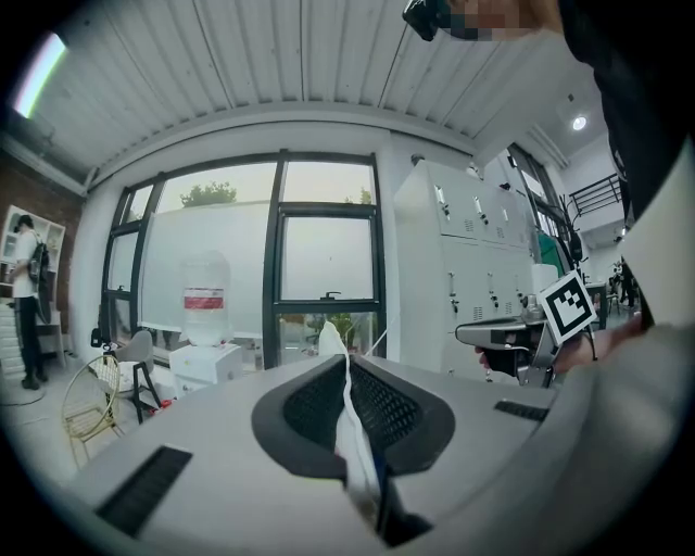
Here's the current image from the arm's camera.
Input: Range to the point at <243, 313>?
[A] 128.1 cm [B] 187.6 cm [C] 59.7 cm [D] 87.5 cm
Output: A
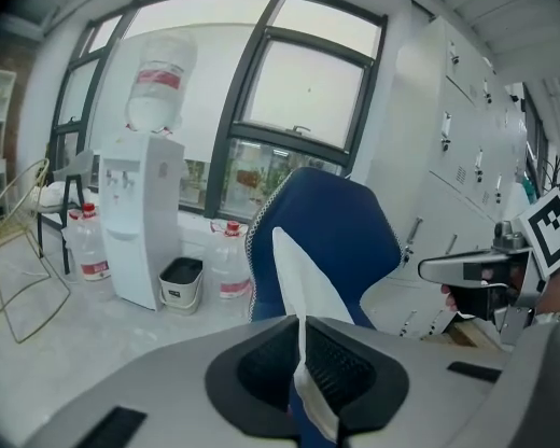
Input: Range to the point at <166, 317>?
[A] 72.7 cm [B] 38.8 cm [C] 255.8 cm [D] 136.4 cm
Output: A
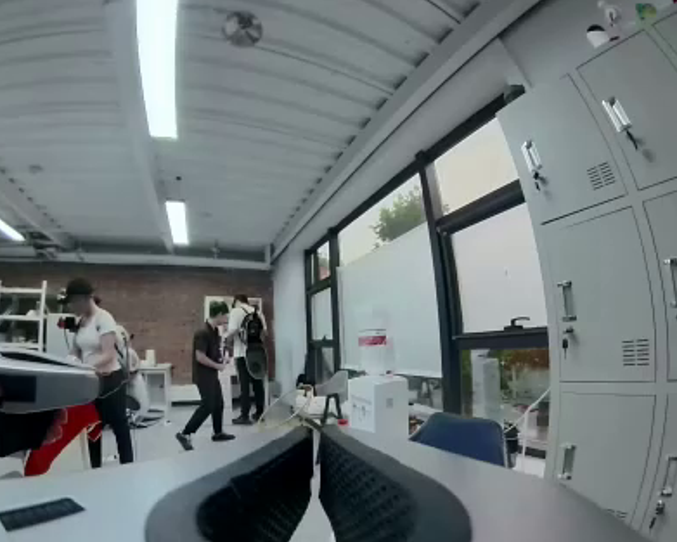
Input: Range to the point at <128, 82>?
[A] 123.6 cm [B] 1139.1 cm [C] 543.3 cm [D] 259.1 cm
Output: A
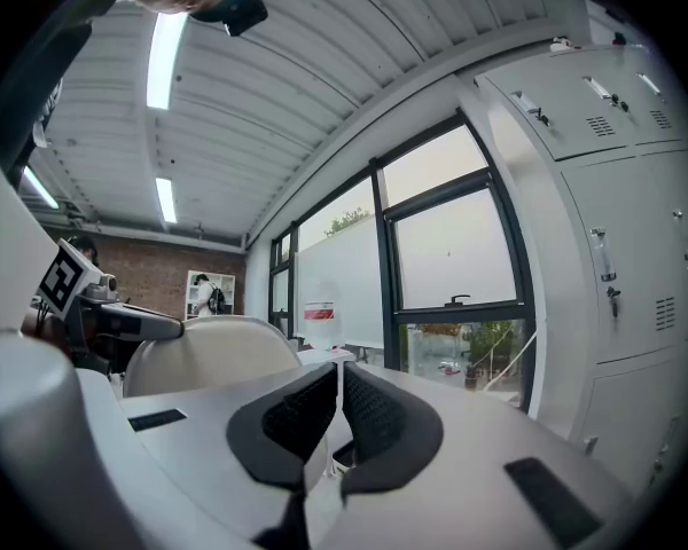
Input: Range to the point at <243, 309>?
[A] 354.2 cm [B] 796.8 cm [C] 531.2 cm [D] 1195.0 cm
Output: A
